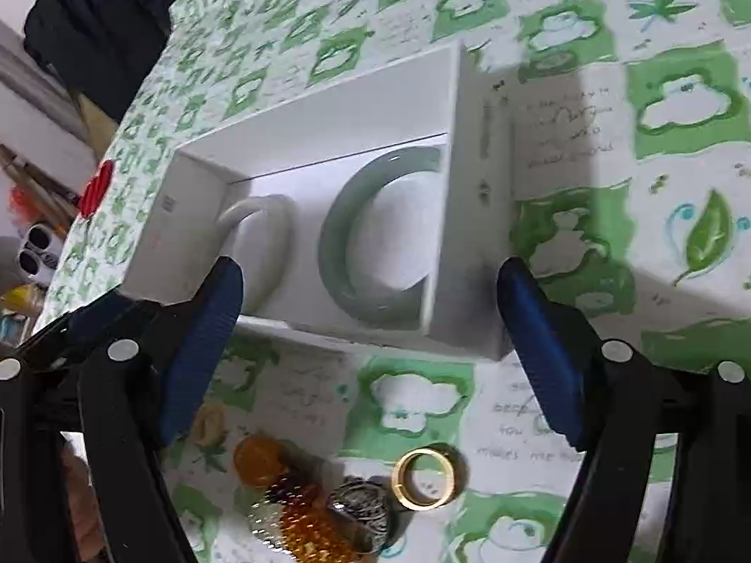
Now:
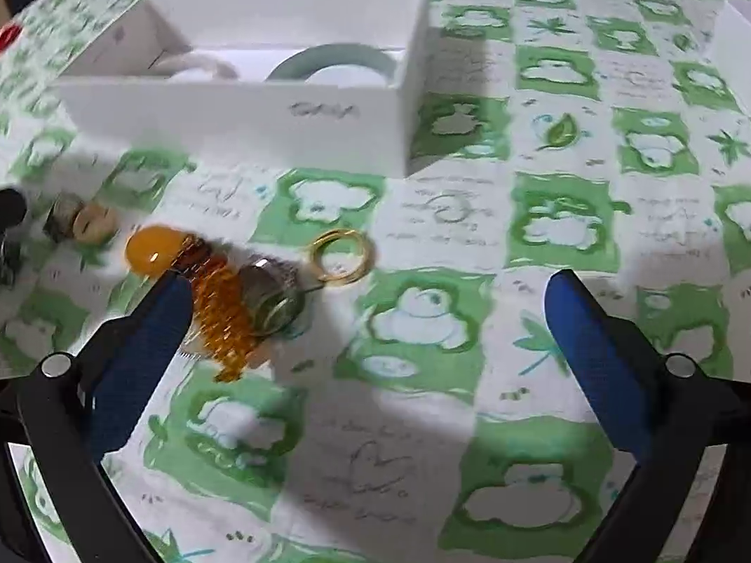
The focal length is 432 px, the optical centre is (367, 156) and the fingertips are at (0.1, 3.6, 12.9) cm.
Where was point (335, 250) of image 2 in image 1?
[424, 466]
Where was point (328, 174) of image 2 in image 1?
[409, 366]
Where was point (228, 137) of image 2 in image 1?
[301, 324]
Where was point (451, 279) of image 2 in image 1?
[549, 507]
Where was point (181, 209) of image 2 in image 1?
[272, 413]
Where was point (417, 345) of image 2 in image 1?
out of view
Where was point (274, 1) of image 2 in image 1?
[313, 118]
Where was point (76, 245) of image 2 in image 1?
[198, 444]
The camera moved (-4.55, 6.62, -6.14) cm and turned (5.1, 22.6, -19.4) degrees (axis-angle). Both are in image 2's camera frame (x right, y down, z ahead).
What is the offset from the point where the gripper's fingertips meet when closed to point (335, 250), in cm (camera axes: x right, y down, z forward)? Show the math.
In image 1: (424, 466)
Lens distortion: too large to triangulate
Depth ≈ 15.3 cm
Right of the camera = (x − centre x) × depth / focal length = (335 − 367) × 15.3 / 432 = -1.1 cm
Down from the camera = (y − centre y) × depth / focal length = (250 − 156) × 15.3 / 432 = 3.3 cm
From the fingertips = (right, down, depth) − fingertips = (-1.1, 3.3, 15.3) − (0.1, 3.6, 12.9) = (-1.2, -0.3, 2.4) cm
Between the fingers? no
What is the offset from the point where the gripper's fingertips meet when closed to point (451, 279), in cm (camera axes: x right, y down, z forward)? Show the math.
In image 1: (549, 507)
Lens distortion: too large to triangulate
Depth ≈ 13.9 cm
Right of the camera ≈ 2.8 cm
Down from the camera ≈ 4.1 cm
From the fingertips = (right, down, depth) − fingertips = (2.8, 4.1, 13.9) − (0.1, 3.6, 12.9) = (2.7, 0.5, 1.0) cm
Between the fingers? maybe
